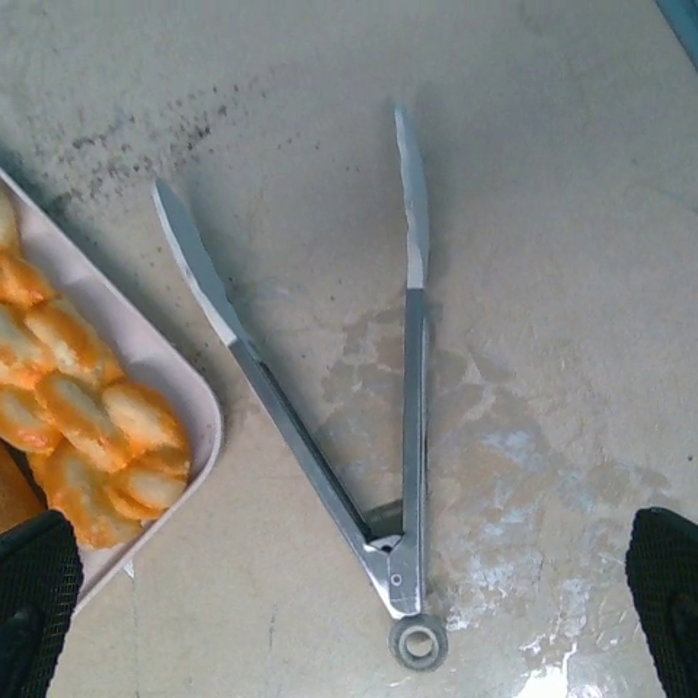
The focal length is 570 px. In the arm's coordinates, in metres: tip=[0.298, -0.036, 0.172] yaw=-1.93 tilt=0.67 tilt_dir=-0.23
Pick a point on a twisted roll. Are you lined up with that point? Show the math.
Twisted roll: at (102, 439)
Where the gripper would land if lowered straight down: (392, 484)
Error right in the picture: about -0.125 m
Error up in the picture: about 0.021 m
Picture right, in the arm's axes = (cos(yaw), sin(yaw)) = (cos(-1.93), sin(-1.93)) = (-0.352, -0.936)
Picture up, in the arm's axes = (-sin(yaw), cos(yaw)) = (0.936, -0.352)
Move = error right * picture right + error up * picture up = -0.125 * (-0.352, -0.936) + 0.021 * (0.936, -0.352) = (0.064, 0.110) m
New position = tip + move = (0.298, -0.036) + (0.064, 0.110) = (0.362, 0.074) m
Length of the move = sqrt(0.064^2 + 0.110^2) = 0.127 m
Lined up (within 0.02 m)? 0.127 >= 0.02, so no
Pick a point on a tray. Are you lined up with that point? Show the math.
Tray: at (150, 362)
Where the gripper would land if lowered straight down: (392, 484)
Error right in the picture: about -0.116 m
Error up in the picture: about 0.059 m
Picture right, in the arm's axes = (cos(yaw), sin(yaw)) = (cos(-1.93), sin(-1.93)) = (-0.352, -0.936)
Picture up, in the arm's axes = (-sin(yaw), cos(yaw)) = (0.936, -0.352)
Move = error right * picture right + error up * picture up = -0.116 * (-0.352, -0.936) + 0.059 * (0.936, -0.352) = (0.096, 0.088) m
New position = tip + move = (0.298, -0.036) + (0.096, 0.088) = (0.394, 0.052) m
Length of the move = sqrt(0.096^2 + 0.088^2) = 0.130 m
Lined up (within 0.02 m)? 0.130 >= 0.02, so no
